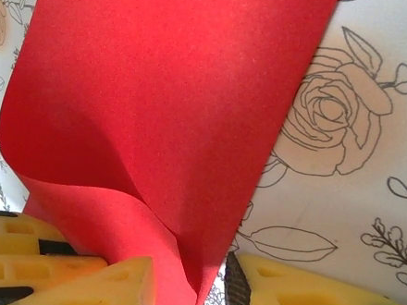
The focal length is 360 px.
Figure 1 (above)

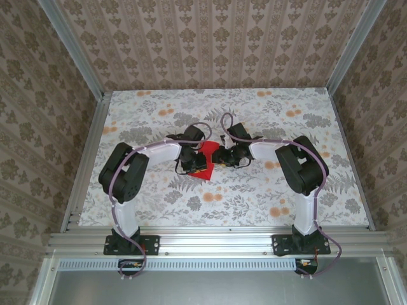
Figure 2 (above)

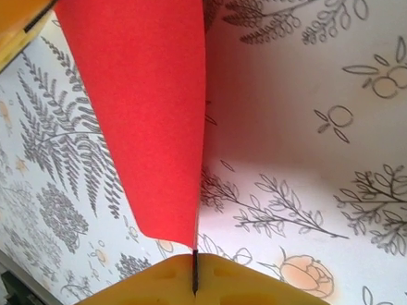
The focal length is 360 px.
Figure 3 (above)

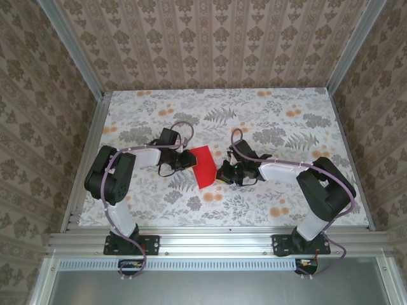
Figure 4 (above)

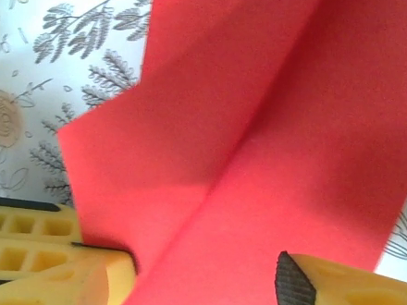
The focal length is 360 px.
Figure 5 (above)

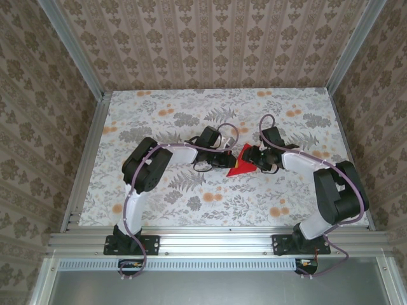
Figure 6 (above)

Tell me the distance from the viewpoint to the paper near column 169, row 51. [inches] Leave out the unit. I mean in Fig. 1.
3.5
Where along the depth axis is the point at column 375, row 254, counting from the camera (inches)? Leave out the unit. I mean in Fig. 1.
2.8
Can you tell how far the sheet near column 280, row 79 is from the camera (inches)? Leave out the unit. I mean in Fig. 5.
4.3
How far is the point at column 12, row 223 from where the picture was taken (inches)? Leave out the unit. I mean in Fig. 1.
5.4
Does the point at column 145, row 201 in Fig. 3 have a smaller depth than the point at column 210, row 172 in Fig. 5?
No.
